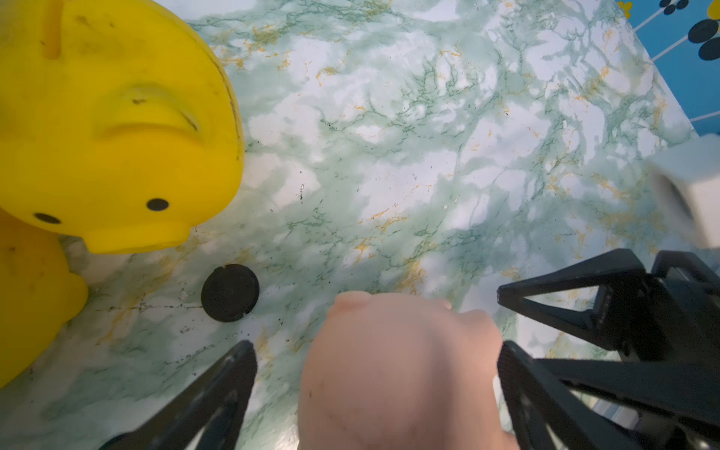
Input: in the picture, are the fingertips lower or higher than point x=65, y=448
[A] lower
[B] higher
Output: B
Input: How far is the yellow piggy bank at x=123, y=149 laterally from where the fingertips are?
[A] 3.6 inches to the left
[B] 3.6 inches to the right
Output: A
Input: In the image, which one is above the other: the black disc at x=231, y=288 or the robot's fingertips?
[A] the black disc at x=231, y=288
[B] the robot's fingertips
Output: A
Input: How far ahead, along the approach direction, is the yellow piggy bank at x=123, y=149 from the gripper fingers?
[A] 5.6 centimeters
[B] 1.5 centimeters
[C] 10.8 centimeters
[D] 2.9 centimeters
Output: D
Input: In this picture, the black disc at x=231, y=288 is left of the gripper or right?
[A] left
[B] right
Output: A
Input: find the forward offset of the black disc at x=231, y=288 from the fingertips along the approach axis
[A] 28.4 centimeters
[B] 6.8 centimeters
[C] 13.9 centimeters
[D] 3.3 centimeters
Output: B
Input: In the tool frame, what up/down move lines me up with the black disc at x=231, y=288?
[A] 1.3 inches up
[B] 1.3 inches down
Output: B
